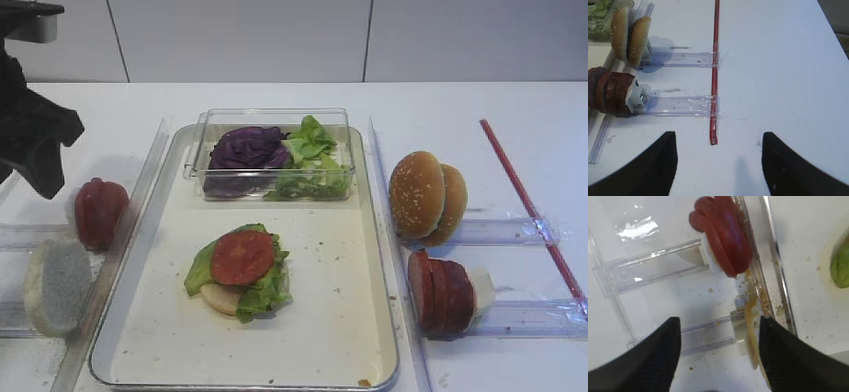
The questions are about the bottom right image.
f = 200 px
<question>the depth at point x=749, y=353? Roughly is fine.</question>
<answer>~0.19 metres</answer>
<question>the depth at point x=673, y=348? Roughly is fine.</question>
<answer>~0.10 metres</answer>
<question>the depth at point x=664, y=266? Roughly is fine.</question>
<answer>~0.23 metres</answer>
<question>the depth at point x=640, y=266? Roughly is fine.</question>
<answer>~0.23 metres</answer>
